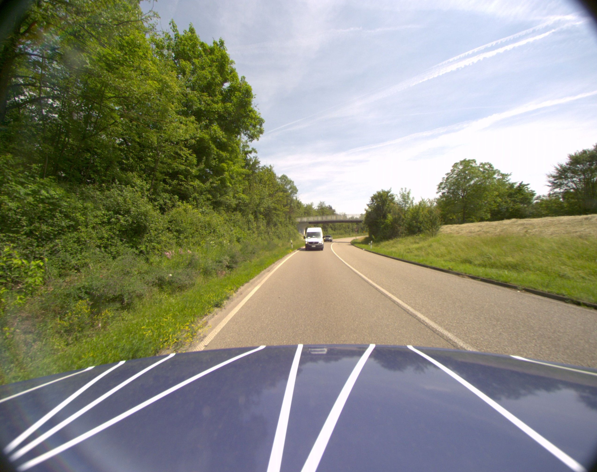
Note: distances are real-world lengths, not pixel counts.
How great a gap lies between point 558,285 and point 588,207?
37.5m

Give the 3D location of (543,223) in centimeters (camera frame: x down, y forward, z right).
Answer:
(-80, 1375, 1600)

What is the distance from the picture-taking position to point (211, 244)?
10504 mm

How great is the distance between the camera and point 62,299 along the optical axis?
3.75 m

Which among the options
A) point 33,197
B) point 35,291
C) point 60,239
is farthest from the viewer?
point 60,239

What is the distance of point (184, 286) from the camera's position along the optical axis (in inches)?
252

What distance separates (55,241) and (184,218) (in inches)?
217

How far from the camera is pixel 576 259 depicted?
7279mm

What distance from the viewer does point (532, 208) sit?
36158mm

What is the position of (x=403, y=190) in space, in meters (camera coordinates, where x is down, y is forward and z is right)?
(-6.41, 29.91, 14.75)

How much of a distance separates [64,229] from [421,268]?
43.2 feet

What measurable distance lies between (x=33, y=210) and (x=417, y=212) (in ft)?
93.0

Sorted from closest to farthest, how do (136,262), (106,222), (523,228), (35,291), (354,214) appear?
(35,291) < (106,222) < (136,262) < (523,228) < (354,214)

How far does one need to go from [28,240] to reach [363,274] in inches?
378

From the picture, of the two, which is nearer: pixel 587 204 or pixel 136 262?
pixel 136 262

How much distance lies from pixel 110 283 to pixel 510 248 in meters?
16.1

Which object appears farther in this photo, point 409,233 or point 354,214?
point 354,214

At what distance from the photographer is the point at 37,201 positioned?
437cm

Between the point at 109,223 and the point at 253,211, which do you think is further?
the point at 253,211

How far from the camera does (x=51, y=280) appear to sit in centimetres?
414

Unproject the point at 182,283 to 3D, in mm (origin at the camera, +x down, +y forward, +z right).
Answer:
(1419, 6332, -3440)

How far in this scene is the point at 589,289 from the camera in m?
5.41

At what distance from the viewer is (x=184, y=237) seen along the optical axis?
32.9 ft
